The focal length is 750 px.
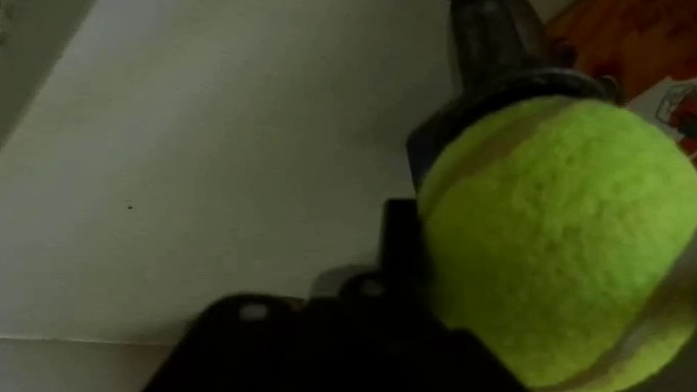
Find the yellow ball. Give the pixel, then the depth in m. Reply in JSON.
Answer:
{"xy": [565, 246], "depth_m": 0.130}

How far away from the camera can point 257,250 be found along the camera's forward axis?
43.0 centimetres

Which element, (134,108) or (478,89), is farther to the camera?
(134,108)

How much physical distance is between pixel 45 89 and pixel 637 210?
0.22 metres

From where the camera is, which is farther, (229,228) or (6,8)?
(6,8)

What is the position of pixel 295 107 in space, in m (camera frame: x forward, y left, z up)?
(0.308, 0.022, 0.037)

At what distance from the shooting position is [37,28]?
11.71 inches

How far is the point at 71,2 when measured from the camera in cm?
26.2

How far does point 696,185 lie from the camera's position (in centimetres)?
13.7

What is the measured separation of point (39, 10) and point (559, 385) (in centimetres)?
25.1

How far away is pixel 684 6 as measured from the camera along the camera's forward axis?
22.1 cm

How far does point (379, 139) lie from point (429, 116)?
0.03 meters

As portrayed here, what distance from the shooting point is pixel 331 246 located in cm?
43.9

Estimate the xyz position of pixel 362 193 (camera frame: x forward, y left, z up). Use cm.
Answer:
(38.6, -0.7, 0.1)

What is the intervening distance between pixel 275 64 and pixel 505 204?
164mm

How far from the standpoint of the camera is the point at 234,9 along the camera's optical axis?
25.1 centimetres

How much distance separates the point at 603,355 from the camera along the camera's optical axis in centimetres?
13.5

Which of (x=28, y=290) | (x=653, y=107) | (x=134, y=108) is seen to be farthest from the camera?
(x=28, y=290)
